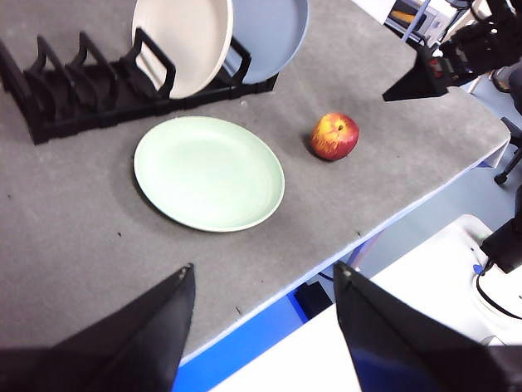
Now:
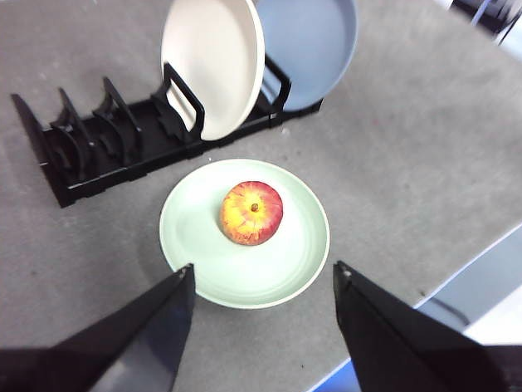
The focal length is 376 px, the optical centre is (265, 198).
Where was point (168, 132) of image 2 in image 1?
[136, 91]
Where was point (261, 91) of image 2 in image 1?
[223, 67]
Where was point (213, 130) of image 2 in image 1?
[180, 92]
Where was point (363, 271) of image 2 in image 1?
[311, 214]
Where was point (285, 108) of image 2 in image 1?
[245, 81]
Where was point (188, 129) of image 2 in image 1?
[157, 89]
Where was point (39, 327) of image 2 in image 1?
[17, 242]
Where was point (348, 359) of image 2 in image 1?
[299, 278]
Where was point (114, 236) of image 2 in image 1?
[87, 172]
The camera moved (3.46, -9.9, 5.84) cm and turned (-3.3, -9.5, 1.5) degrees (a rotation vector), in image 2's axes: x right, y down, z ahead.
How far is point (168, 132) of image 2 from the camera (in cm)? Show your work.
Same point in image 1: (136, 91)
Lens distortion: small
Without the rotation = (136, 91) rotated by (3.3, 9.5, -1.5) degrees = (198, 75)
Shift in y = 75 - 132 = -57 px
Pixels from centre = 75 - 198 = -123 px
Depth = (focal length * move down - pixels from centre * move ahead) / shift = (376 * (-9.9) - (-123) * 5.84) / (-57) = (-3722.4 - (-718.32)) / (-57) = -3004.08 / (-57) = 52.7 cm
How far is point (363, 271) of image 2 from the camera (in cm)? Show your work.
Same point in image 1: (311, 214)
Lens distortion: small
Without the rotation = (311, 214) rotated by (3.3, 9.5, -1.5) degrees = (376, 190)
Shift in y = 190 - 271 = -81 px
Pixels from centre = 190 - 198 = -8 px
Depth = (focal length * move down - pixels from centre * move ahead) / shift = (376 * (-9.9) - (-8) * 5.84) / (-81) = (-3722.4 - (-46.72)) / (-81) = -3675.68 / (-81) = 45.4 cm
